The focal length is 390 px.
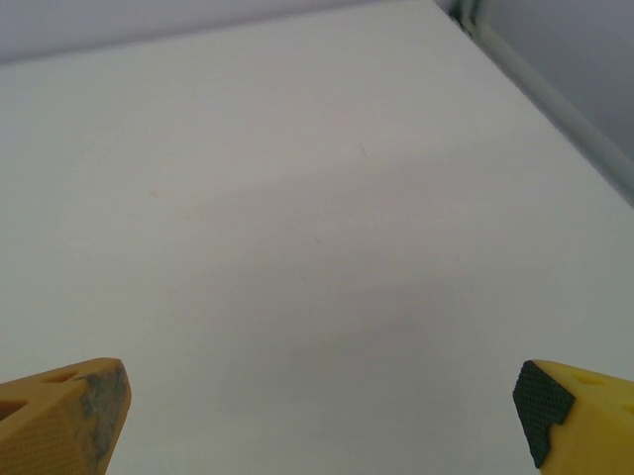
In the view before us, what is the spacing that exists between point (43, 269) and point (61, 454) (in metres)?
0.22

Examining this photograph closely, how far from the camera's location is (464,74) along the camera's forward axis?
35.5 cm

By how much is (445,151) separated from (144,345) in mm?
245

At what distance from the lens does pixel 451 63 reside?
365mm

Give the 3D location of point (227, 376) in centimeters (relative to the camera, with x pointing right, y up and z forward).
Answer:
(-4.8, -7.4, 20.3)

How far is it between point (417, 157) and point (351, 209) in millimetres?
72

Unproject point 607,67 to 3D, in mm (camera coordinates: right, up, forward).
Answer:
(233, 137, 310)

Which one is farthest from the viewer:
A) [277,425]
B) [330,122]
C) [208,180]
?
[330,122]

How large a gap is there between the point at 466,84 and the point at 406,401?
11.07 inches

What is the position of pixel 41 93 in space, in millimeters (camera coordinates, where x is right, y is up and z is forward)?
(-265, 137, 364)

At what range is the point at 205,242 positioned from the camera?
25.4 centimetres

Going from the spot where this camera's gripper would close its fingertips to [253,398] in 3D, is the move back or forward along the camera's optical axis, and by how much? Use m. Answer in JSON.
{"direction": "forward", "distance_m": 0.102}

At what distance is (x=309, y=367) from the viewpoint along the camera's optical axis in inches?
8.02

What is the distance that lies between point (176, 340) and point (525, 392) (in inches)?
7.09

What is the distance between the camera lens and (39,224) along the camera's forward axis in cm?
26.9

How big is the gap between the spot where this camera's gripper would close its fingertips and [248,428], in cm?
11.6

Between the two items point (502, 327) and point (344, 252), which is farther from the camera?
point (344, 252)

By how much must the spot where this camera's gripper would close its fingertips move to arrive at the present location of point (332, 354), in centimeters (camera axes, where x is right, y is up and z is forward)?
(0.6, -2.8, 11.4)

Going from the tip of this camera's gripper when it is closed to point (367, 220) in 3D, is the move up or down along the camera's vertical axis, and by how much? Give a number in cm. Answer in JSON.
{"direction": "up", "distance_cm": 4.7}

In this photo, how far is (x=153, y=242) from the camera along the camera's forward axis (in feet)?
0.84

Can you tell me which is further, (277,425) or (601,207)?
(601,207)

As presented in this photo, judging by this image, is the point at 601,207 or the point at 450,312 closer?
the point at 450,312

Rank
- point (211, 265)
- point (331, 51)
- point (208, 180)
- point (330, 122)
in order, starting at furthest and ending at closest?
point (331, 51) > point (330, 122) > point (208, 180) > point (211, 265)

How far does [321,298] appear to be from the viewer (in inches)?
8.95

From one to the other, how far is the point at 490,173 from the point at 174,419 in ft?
0.84

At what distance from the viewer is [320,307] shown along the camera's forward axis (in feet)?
0.73

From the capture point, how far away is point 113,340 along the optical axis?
0.22 metres
